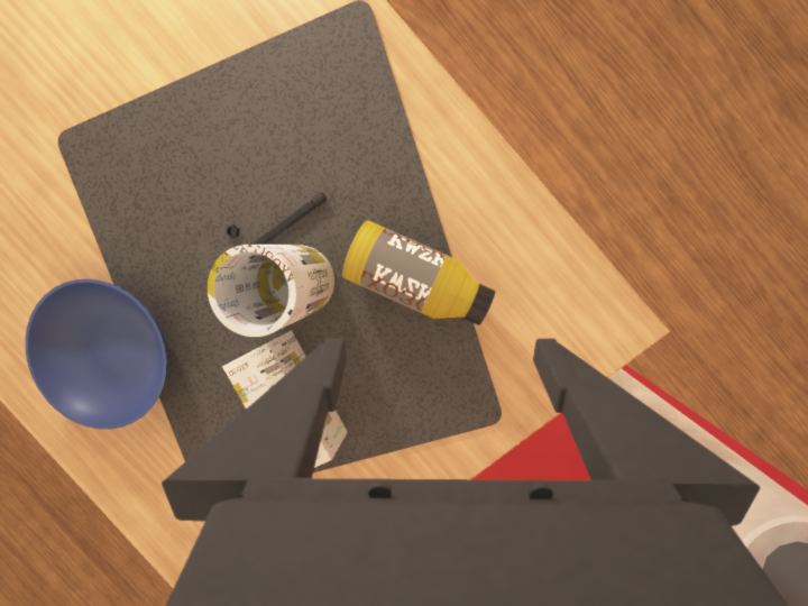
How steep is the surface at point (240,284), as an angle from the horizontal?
90°
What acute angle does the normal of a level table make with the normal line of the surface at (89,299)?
38°
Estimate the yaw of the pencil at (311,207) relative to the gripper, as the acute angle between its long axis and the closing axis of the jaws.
33°
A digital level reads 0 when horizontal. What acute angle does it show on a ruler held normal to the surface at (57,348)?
49°
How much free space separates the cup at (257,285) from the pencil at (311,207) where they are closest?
12 mm
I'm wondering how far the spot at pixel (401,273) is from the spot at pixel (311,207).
103 mm
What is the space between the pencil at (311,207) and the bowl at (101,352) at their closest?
69 mm
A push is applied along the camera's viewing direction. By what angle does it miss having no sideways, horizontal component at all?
10°
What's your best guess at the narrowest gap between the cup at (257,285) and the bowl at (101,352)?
91 mm
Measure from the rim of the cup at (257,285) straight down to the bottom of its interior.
89 mm
